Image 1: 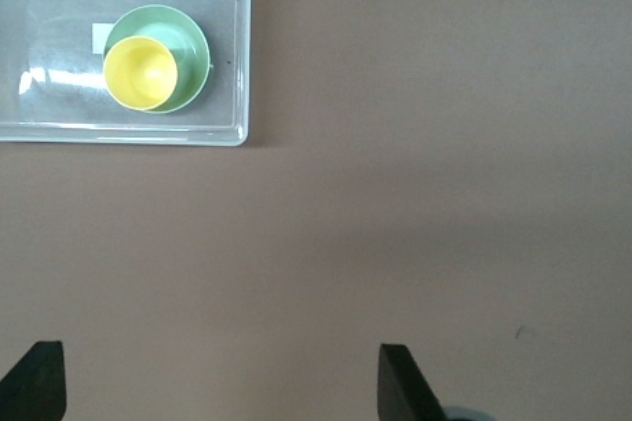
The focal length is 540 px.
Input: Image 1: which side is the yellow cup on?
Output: Left.
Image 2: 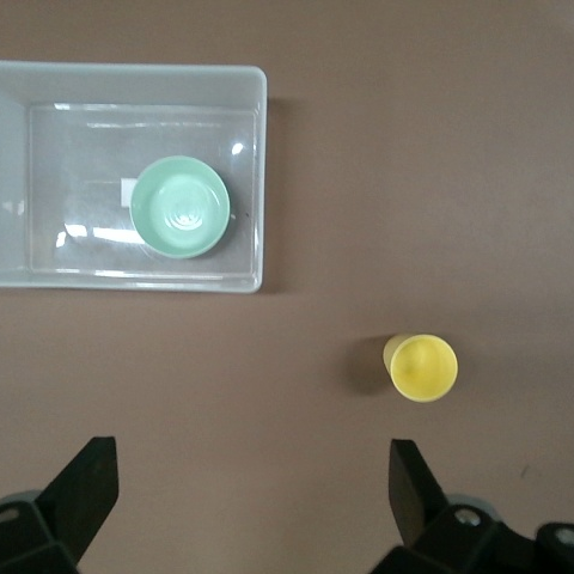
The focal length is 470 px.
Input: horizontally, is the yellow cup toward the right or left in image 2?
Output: Right.
